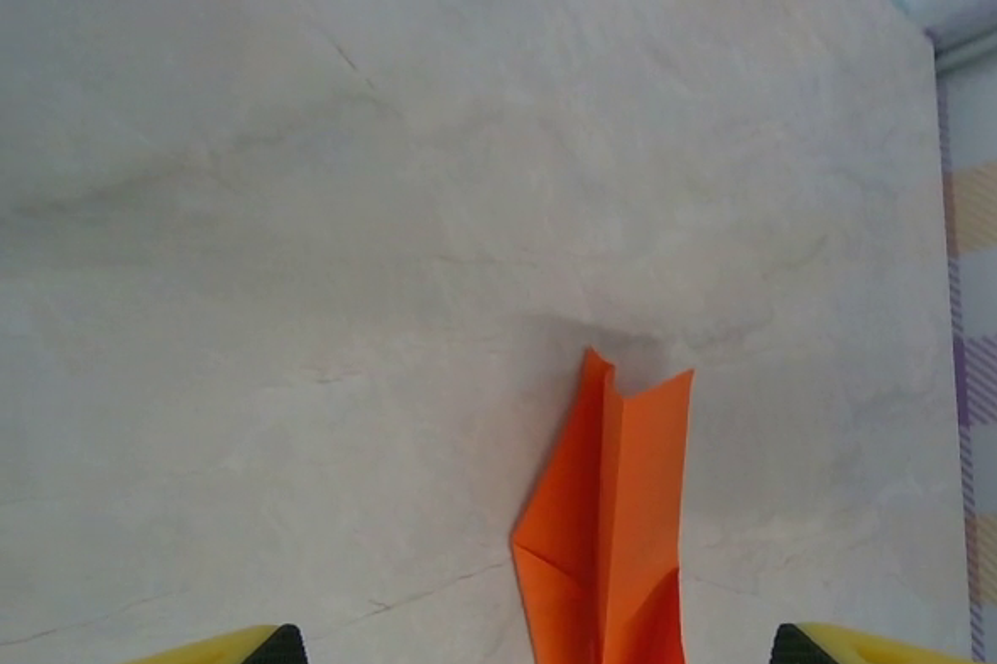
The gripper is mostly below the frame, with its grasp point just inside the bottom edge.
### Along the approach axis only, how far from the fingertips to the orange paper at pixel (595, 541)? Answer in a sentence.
In the gripper's forward direction, the gap from the tips to the orange paper at pixel (595, 541) measures 16.7 centimetres.

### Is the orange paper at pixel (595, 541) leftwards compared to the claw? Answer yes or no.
No.

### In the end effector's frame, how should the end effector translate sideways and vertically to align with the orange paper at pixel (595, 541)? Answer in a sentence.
It's 2.8 centimetres right and 10.7 centimetres down in the gripper's frame.

